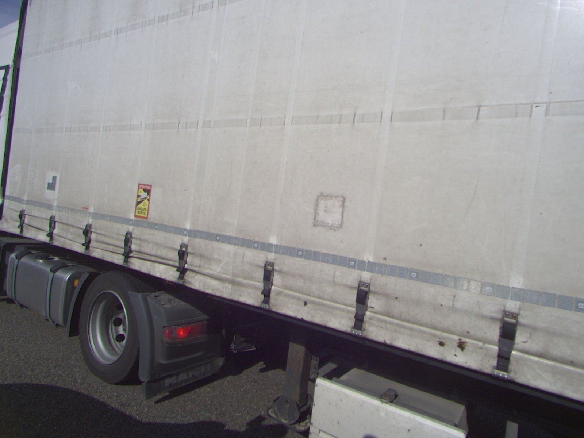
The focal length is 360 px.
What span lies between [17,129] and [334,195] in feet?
13.4

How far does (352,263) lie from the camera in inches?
79.6

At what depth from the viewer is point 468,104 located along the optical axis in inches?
57.7

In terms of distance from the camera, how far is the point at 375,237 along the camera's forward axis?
5.82 feet

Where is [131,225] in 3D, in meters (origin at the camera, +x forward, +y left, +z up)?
(2.96, 1.27, -0.05)

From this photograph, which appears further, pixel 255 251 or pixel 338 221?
pixel 255 251

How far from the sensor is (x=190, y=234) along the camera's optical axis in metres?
2.87

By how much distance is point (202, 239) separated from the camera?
8.13 feet

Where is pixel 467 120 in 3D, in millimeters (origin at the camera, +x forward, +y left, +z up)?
(1494, -744, 401)

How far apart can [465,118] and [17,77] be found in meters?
5.42

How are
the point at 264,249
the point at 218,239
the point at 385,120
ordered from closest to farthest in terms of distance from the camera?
the point at 385,120
the point at 264,249
the point at 218,239

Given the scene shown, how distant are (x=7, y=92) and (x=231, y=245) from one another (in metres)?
4.24

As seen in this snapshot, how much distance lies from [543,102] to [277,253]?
143 cm

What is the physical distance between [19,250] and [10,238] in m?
0.48

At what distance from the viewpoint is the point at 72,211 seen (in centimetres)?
353

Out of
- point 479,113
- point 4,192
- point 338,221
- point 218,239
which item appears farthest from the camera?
point 4,192

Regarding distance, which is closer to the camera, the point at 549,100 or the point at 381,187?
the point at 549,100

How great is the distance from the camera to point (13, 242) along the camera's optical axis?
4.59 m

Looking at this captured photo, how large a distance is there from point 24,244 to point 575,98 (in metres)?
5.44

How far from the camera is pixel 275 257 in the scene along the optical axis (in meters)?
2.23

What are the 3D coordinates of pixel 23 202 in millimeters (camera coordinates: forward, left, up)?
(4187, 2941, 167)

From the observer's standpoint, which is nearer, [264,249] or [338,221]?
[338,221]

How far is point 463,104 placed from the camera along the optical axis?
4.84 feet
